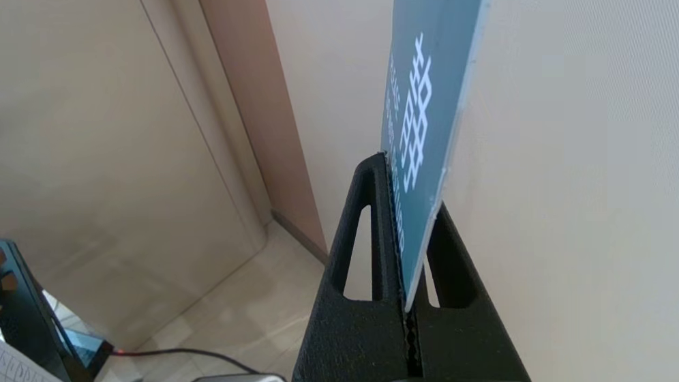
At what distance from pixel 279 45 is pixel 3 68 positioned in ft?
1.288

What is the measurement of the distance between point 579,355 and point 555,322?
51 millimetres

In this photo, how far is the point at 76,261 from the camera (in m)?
0.796

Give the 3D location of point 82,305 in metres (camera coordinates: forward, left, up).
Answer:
(0.846, 0.492, -0.220)

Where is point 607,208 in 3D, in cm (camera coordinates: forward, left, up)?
(32.9, -20.4, -1.3)

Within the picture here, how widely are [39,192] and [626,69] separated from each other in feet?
2.576

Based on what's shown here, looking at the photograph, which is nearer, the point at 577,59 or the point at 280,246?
the point at 577,59

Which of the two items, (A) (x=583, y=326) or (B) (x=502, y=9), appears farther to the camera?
(A) (x=583, y=326)

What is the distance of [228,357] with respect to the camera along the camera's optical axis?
974 millimetres

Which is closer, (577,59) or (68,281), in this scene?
(577,59)

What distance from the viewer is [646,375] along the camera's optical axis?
41.8 centimetres

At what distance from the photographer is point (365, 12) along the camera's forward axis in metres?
0.383

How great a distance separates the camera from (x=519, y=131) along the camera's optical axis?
0.346 m

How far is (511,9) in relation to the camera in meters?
0.285

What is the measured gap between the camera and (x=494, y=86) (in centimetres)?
33.4

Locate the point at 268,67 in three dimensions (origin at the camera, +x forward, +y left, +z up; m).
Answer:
(0.734, 0.119, 0.205)

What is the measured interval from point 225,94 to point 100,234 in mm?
358

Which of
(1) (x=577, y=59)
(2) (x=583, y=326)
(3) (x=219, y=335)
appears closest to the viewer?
(1) (x=577, y=59)

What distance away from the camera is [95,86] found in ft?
2.272

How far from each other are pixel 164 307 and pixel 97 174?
1.249ft

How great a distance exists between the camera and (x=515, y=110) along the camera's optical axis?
13.17 inches

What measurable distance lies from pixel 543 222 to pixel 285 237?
820mm

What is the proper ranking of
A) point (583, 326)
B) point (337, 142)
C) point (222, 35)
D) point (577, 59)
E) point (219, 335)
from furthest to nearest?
1. point (219, 335)
2. point (222, 35)
3. point (337, 142)
4. point (583, 326)
5. point (577, 59)
